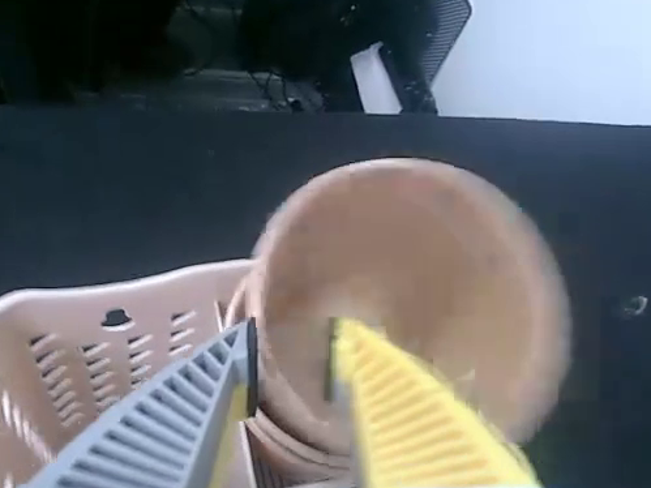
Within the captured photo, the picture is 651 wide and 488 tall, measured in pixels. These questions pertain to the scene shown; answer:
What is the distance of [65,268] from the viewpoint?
33.8 cm

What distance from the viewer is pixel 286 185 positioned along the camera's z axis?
0.396 metres

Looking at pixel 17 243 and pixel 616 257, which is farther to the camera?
pixel 616 257

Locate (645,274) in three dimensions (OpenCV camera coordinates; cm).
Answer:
(23.3, 2.2, 43.2)

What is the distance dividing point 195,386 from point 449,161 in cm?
36.2

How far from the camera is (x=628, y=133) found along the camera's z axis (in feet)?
1.625

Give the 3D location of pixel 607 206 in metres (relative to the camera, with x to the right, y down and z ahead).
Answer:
(0.216, -0.029, 0.453)

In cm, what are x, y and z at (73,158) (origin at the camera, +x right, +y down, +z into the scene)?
(-15.7, -5.3, 36.8)

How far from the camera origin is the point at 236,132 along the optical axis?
405mm

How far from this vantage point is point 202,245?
1.191 feet

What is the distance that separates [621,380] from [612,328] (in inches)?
1.41

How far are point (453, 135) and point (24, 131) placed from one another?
297 mm

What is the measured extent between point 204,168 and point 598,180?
0.303 m

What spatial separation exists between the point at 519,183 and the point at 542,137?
0.176 ft

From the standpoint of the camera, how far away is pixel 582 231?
1.432ft

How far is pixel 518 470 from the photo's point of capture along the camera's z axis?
0.270 feet

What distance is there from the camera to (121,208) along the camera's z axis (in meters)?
0.361

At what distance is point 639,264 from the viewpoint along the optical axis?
435mm

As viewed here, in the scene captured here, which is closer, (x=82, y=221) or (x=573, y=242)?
(x=82, y=221)

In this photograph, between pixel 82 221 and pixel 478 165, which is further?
pixel 478 165

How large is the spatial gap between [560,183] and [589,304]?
9.9cm
